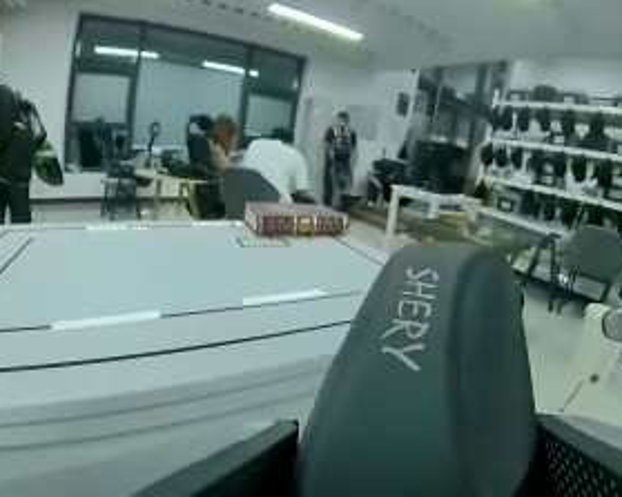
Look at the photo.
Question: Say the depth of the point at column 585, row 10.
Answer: 211.0 cm

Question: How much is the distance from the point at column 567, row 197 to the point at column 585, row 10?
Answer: 194.7 cm

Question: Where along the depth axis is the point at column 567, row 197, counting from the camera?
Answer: 246.9 cm

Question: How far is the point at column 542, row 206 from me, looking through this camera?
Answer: 275.2 cm

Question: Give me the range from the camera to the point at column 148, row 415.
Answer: 29.6 cm

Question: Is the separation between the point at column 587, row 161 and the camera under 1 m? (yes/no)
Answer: No

